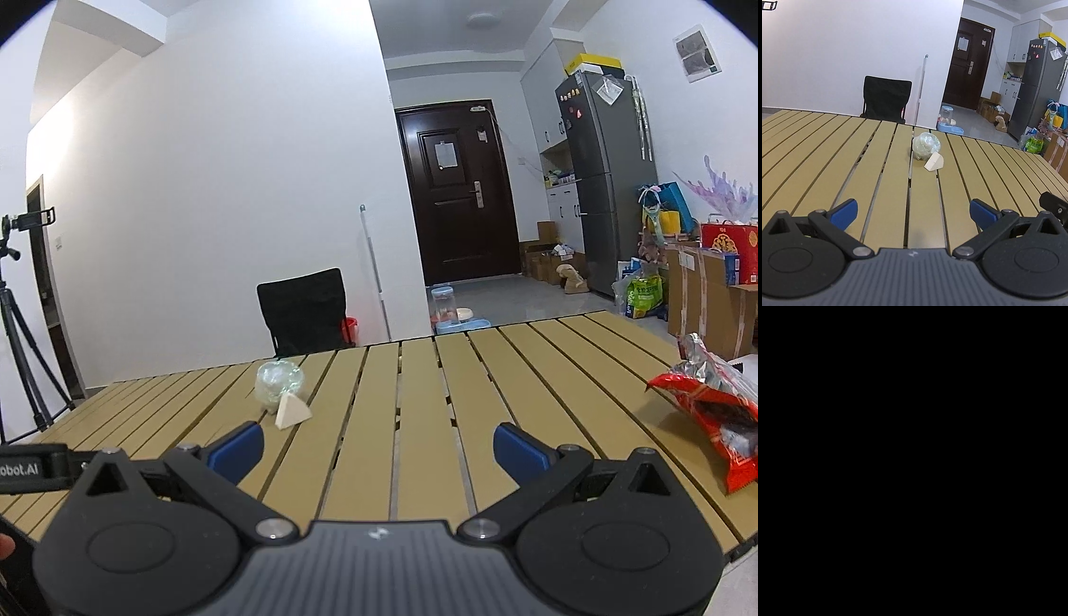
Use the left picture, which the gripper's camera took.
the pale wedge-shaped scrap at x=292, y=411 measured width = 39 mm.
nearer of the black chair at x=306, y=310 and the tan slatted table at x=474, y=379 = The tan slatted table.
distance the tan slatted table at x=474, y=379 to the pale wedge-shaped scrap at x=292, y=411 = 230 mm.
